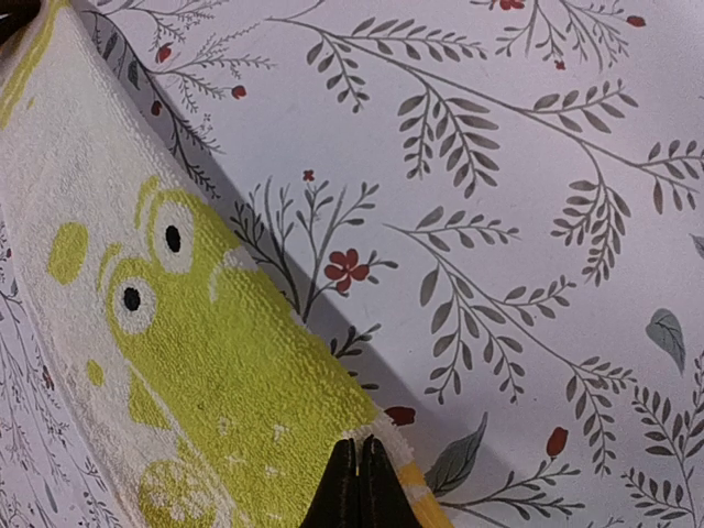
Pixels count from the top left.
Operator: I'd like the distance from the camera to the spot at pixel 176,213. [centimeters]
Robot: The camera depth at the spot at pixel 176,213 is 11.8 cm.
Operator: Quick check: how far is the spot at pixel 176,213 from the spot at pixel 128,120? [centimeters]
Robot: The spot at pixel 176,213 and the spot at pixel 128,120 sit about 5.8 cm from each other.
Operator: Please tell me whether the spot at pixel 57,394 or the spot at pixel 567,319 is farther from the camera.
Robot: Between the spot at pixel 567,319 and the spot at pixel 57,394, the one that lies farther from the camera is the spot at pixel 57,394.
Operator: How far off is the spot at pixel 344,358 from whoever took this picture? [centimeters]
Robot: The spot at pixel 344,358 lies at roughly 11.2 cm from the camera.
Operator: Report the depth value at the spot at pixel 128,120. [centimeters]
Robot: Relative to the camera, the spot at pixel 128,120 sits at a depth of 13.1 cm.
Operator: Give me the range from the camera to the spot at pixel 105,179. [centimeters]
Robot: The spot at pixel 105,179 lies at roughly 13.5 cm from the camera.
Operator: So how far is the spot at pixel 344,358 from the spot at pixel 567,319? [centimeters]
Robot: From the spot at pixel 344,358 to the spot at pixel 567,319 it is 6.7 cm.
